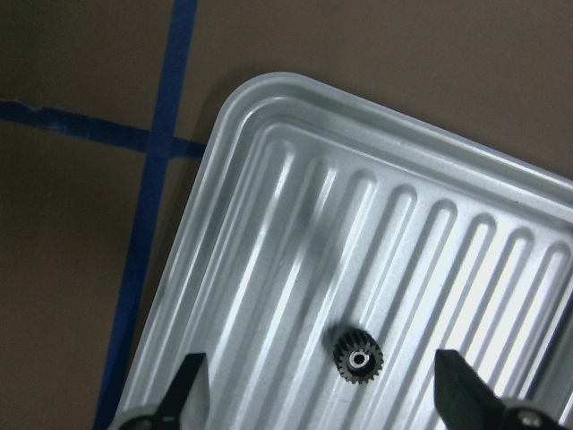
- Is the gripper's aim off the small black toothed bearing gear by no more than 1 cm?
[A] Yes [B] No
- B
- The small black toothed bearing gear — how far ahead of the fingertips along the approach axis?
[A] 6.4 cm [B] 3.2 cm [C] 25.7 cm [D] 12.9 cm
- B
